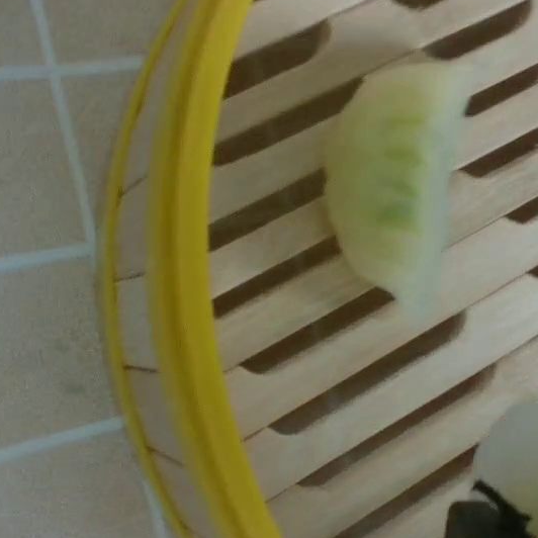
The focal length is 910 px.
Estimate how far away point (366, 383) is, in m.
0.224
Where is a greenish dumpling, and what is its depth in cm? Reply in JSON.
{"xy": [393, 180], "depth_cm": 21.5}
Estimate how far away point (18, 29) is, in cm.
22.3
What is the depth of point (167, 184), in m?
0.158
